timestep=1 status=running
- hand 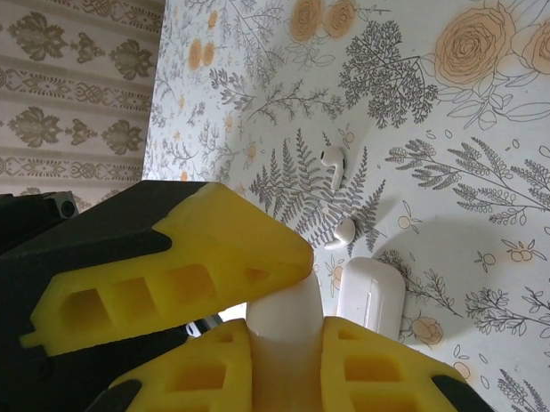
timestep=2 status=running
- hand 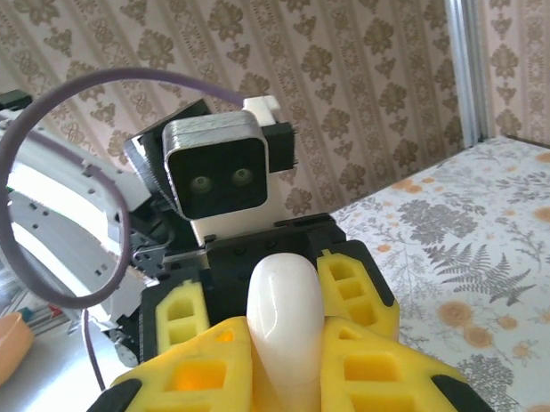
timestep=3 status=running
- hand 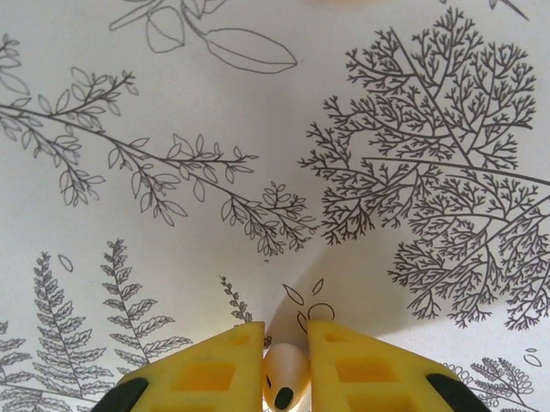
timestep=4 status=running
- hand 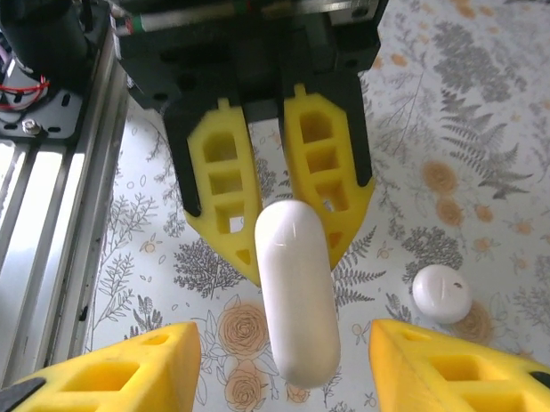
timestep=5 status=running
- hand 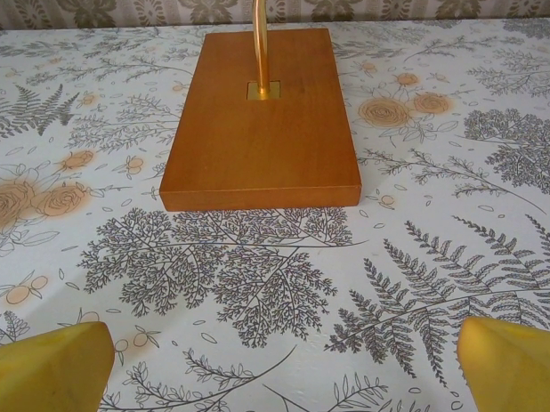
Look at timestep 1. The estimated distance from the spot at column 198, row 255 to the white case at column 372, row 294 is 0.16 metres.
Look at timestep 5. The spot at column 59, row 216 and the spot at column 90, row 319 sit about 0.08 metres from each other.
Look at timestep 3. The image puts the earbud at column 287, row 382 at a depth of 0.09 metres.
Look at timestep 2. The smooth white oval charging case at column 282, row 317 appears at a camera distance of 0.08 metres.
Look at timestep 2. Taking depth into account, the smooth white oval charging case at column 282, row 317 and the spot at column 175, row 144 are 0.09 metres apart.
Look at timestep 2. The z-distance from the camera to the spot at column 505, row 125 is 0.76 metres.
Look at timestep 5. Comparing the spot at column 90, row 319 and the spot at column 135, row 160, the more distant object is the spot at column 135, row 160.
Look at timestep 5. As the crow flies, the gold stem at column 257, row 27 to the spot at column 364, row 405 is 0.23 metres.
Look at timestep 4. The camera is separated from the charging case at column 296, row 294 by 0.10 metres.
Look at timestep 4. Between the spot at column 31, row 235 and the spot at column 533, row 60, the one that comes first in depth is the spot at column 31, row 235.
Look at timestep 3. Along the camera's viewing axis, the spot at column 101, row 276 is 0.09 metres out.
